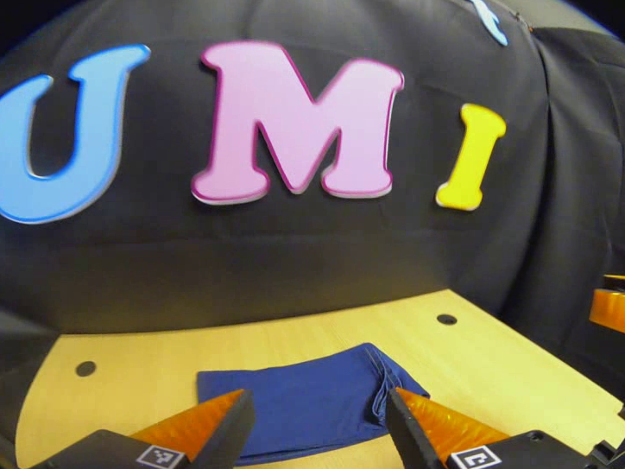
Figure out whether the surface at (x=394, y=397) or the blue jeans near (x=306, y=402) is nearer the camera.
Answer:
surface at (x=394, y=397)
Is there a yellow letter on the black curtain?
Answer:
Yes, there is a yellow letter I on the curtain.
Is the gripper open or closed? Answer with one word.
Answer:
Open
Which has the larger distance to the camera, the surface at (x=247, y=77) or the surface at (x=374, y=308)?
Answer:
surface at (x=374, y=308)
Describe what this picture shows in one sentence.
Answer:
A gripper with orange and black fingers is in front of a folded dark blue cloth item on a light wooden table, with large colorful letters on a black curtain behind it.
